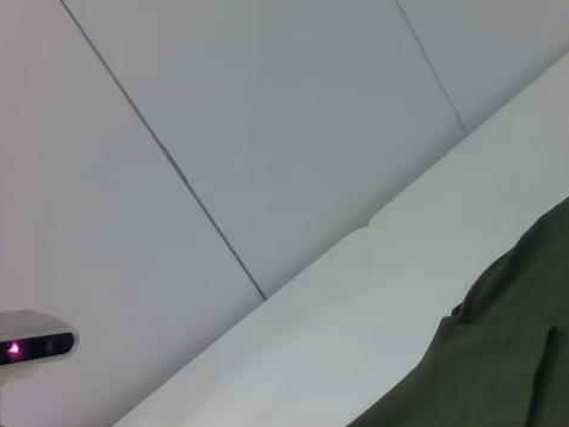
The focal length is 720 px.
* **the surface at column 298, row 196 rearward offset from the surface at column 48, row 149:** 5.0 in
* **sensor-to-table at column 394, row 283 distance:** 29.0 in
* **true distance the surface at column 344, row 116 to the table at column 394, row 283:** 12.1 in
